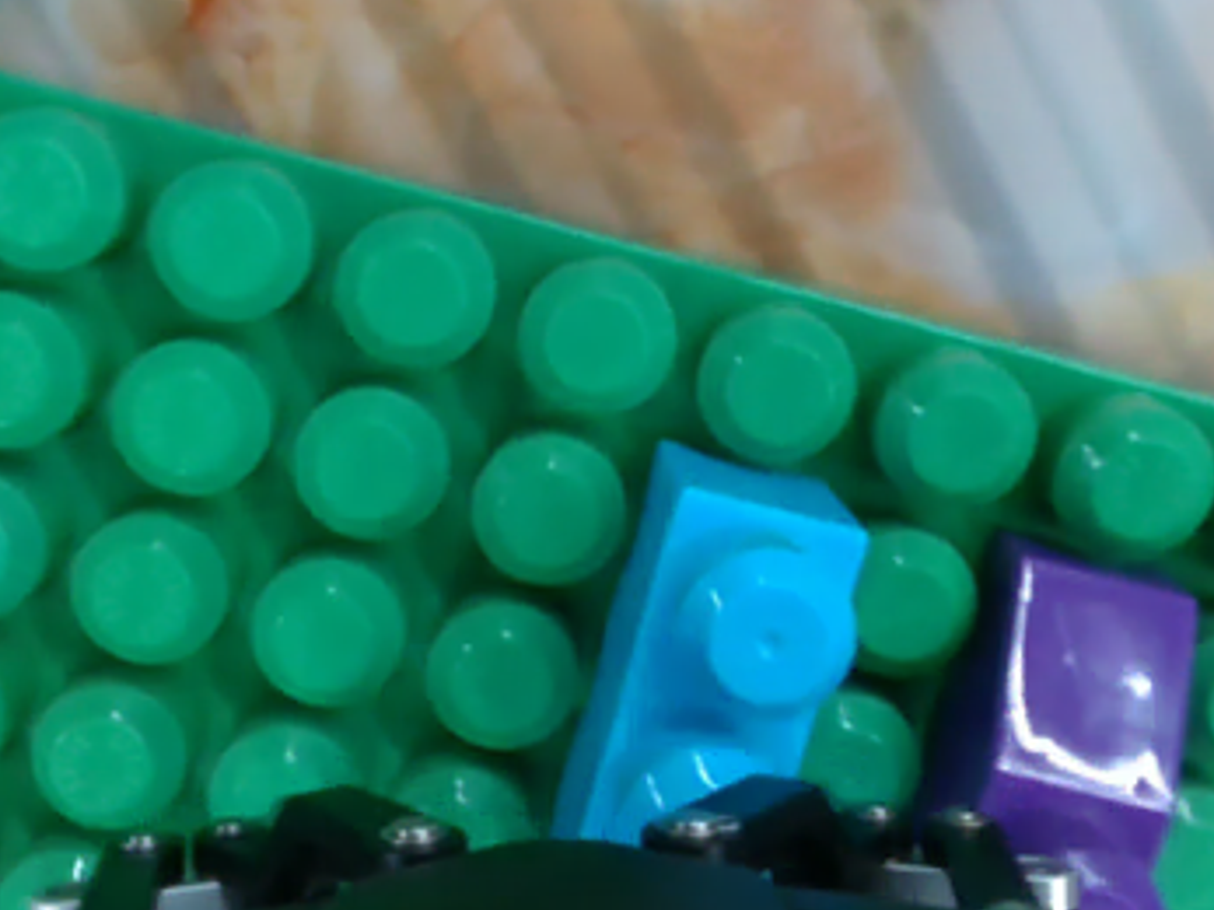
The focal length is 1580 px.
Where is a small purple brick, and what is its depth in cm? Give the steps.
Location: (1079, 701)
Opposite edges: (926, 755), (1177, 781)
Span in the image = sqrt((1177 - 926)^2 + (781 - 755)^2) = 252 px
Actual span: about 4.1 cm
Depth = focal length * actual span / span in the image = 1580 * 4.1 / 252 = 25.7 cm
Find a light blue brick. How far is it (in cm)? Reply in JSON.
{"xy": [708, 638], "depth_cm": 23.6}
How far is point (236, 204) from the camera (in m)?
0.259
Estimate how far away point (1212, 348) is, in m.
0.310
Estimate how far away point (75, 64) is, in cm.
29.6
